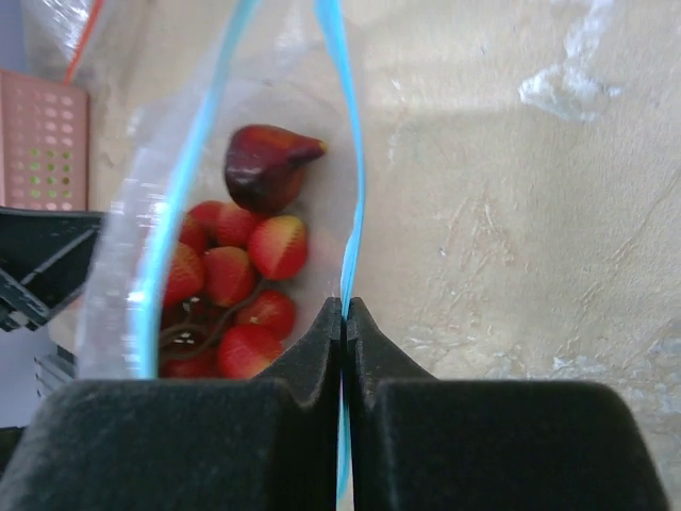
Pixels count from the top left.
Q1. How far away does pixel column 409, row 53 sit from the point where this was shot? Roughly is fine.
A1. 0.21 m

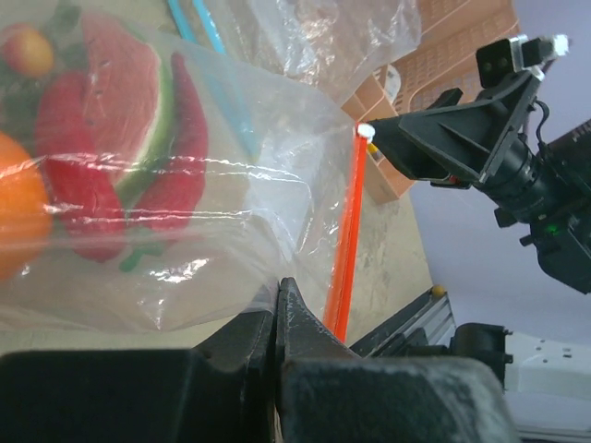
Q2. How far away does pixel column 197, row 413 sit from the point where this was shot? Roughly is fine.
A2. 0.04 m

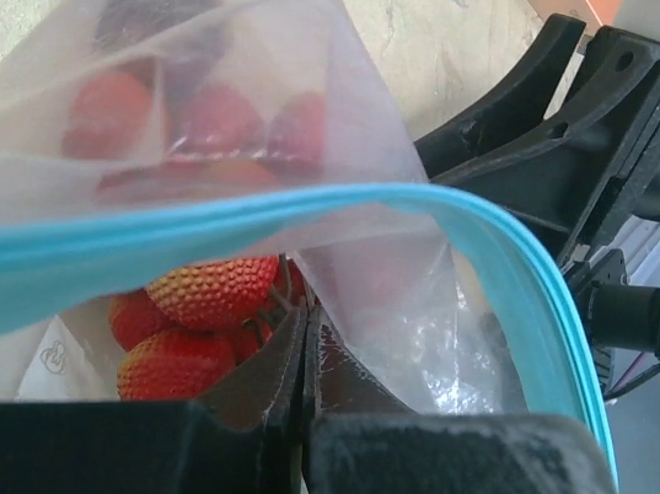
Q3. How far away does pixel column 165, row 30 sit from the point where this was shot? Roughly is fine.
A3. 0.21 m

